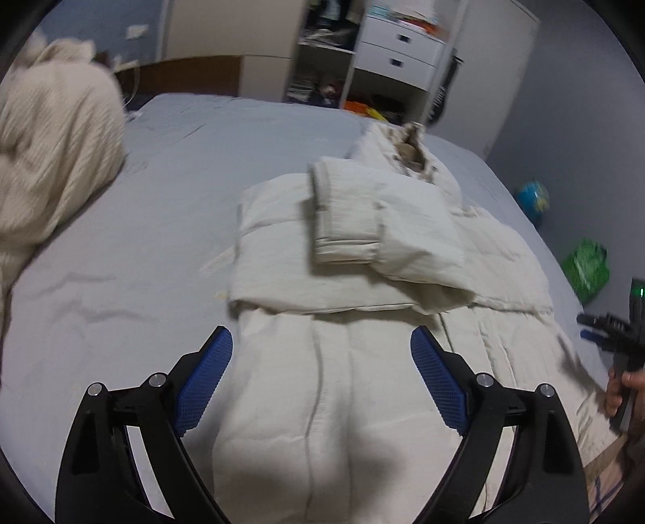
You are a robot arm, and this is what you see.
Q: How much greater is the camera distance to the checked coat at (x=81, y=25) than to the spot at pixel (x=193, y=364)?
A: There isn't a checked coat in this view.
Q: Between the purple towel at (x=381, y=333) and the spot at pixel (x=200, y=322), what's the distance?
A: I can't see the purple towel here.
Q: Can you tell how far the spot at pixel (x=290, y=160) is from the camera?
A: 515mm.
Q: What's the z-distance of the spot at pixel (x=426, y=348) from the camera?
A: 97mm.
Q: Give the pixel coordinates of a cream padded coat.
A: (x=362, y=386)
